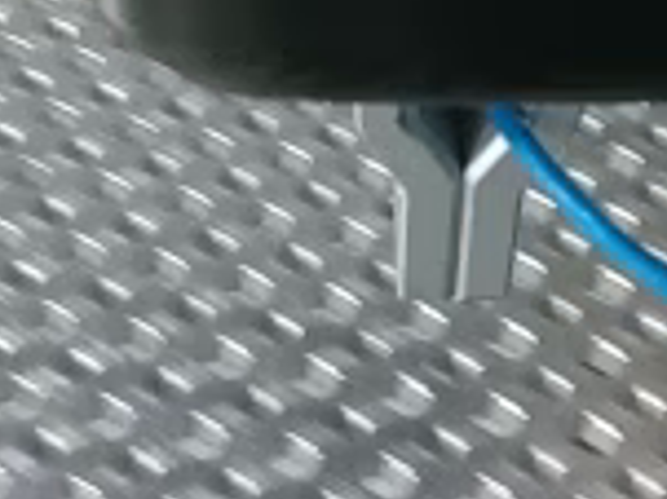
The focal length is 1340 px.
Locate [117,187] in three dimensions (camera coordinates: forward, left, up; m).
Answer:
(0.326, 0.053, 0.015)

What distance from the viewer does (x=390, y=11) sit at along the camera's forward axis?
8.7cm

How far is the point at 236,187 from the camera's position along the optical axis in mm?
327

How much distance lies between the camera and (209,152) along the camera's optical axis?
0.334 metres

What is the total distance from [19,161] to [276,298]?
7.6 cm

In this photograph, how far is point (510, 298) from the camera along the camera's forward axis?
30.6 centimetres

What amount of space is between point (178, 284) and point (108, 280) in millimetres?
16

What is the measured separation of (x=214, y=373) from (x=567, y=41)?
212mm

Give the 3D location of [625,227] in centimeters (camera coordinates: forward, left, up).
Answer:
(31.9, -6.9, 0.5)

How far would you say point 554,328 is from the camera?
0.301 m

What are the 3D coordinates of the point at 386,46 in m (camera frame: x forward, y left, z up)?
(0.089, -0.004, 0.014)

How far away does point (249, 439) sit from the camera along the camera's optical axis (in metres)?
0.282

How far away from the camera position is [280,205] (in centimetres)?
32.1

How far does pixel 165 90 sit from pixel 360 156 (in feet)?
0.179

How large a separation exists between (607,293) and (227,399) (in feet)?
0.300

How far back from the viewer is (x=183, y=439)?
283mm

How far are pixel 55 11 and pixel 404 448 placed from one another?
162mm

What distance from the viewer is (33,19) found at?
0.360m
